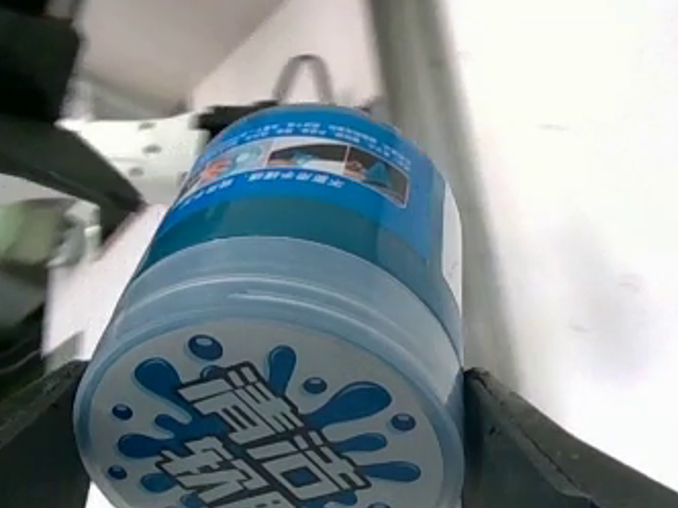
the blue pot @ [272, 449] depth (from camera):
0.125 m
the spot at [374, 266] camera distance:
0.124 m
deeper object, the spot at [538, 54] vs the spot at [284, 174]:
The spot at [538, 54]
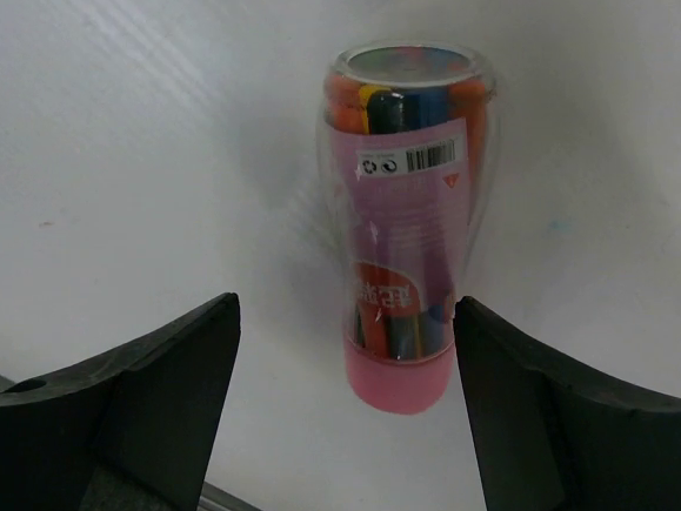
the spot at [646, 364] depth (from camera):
0.201 m
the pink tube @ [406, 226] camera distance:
0.123 m
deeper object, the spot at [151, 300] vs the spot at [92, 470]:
The spot at [151, 300]
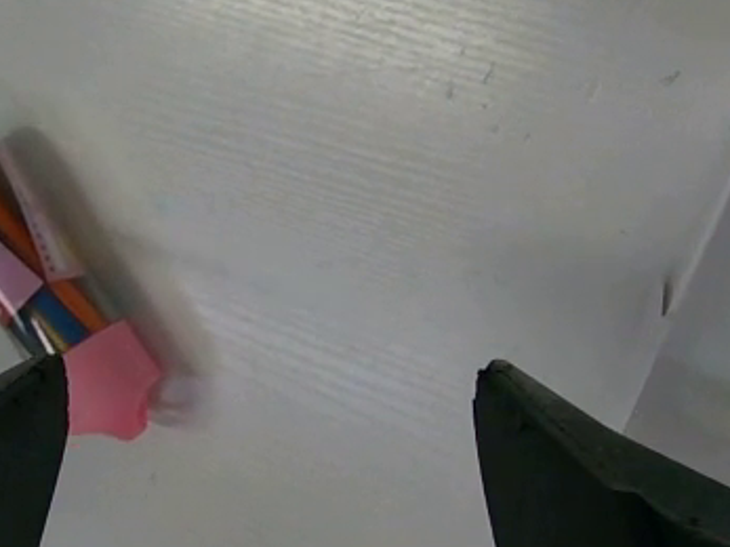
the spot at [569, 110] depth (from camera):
0.252 m
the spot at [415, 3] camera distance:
0.260 m
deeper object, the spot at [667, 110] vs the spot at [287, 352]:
The spot at [287, 352]
